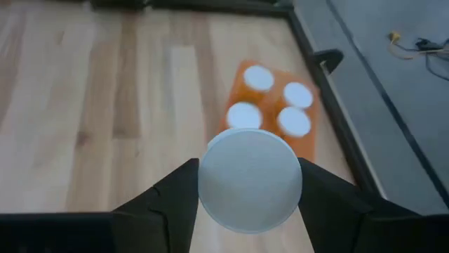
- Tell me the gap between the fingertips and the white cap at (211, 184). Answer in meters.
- 0.022 meters
